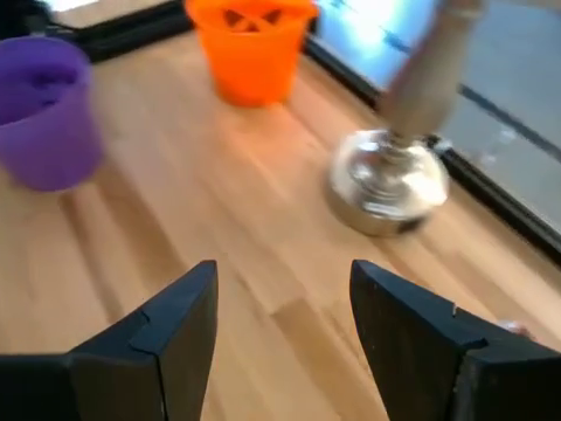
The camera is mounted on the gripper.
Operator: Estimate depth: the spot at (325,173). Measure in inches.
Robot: 18.3 in
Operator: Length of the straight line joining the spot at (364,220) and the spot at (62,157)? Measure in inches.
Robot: 13.0 in
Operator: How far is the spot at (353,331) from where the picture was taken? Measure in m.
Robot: 0.359 m
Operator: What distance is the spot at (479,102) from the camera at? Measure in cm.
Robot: 198.9 cm
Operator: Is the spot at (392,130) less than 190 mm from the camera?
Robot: no
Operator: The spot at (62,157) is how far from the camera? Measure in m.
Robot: 0.393 m
